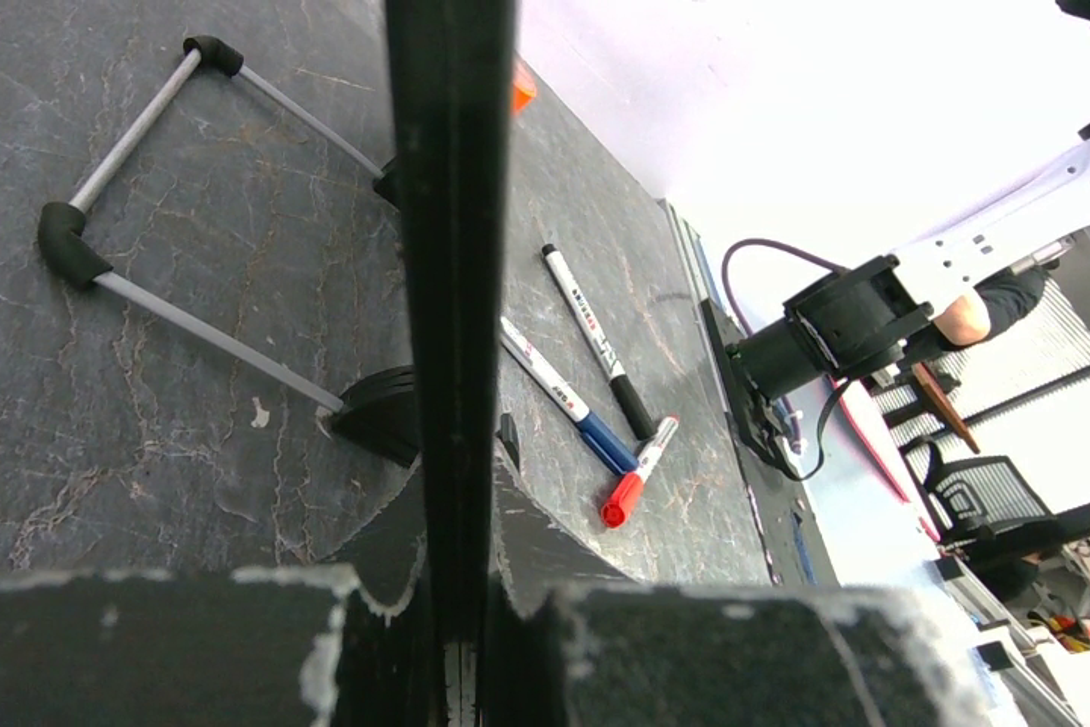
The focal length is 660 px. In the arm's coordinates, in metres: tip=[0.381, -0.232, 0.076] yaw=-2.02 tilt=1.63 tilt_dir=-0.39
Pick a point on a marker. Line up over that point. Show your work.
Marker: pixel (619, 385)
Going straight down, the gripper lands at: (308, 561)
Gap right in the image ≈ 0.181 m
Gap up in the image ≈ 0.179 m
Image right, in the arm's axes = (cos(yaw), sin(yaw)) = (cos(-2.02), sin(-2.02)) = (-0.434, -0.901)
Image up, in the arm's axes = (-sin(yaw), cos(yaw)) = (0.901, -0.434)
Move = gap right * image right + gap up * image up = 0.181 * (-0.434, -0.901) + 0.179 * (0.901, -0.434) = (0.083, -0.241) m
Goal = tip + move = (0.381, -0.232) + (0.083, -0.241) = (0.464, -0.473) m
Distance to move = sqrt(0.083^2 + (-0.241)^2) = 0.255 m
Lined up already (within 0.02 m)? 0.255 >= 0.02, so no
